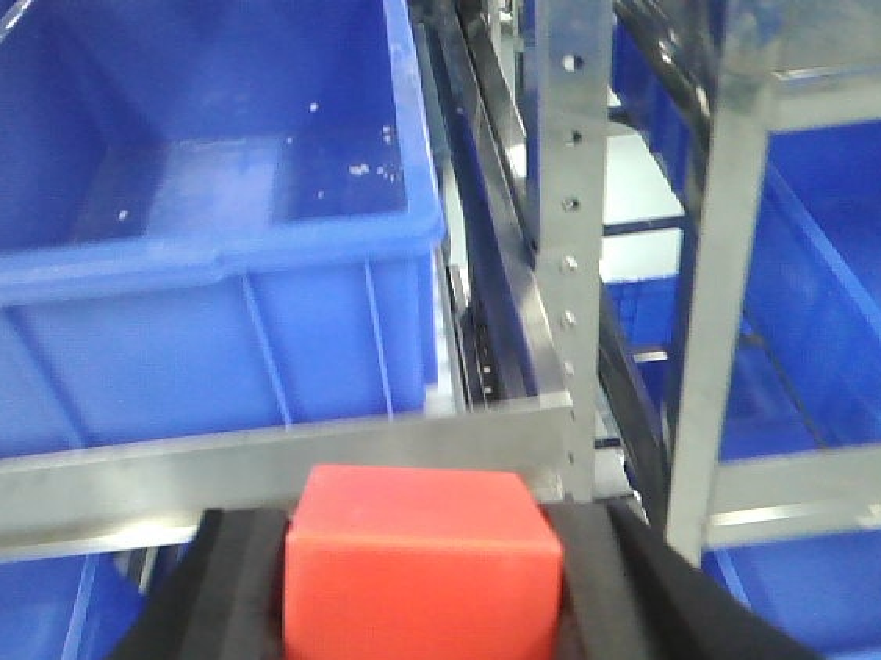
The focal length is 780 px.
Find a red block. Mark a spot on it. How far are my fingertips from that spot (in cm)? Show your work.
Where the fingertips would meet: pixel (412, 544), depth ≈ 12.0 cm
Red block: pixel (420, 618), depth ≈ 9.5 cm
Forward = object depth − fingertip depth = 9.5 − 12.0 = -2.5 cm
Right of the fingertips ≈ 0.1 cm
Down from the fingertips ≈ 0.3 cm
Distance = √(forward² + right² + down²) = √((-2.5)² + 0.1² + 0.3²) = 2.5 cm
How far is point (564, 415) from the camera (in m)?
0.525
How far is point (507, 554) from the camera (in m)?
0.093
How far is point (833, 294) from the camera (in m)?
0.719
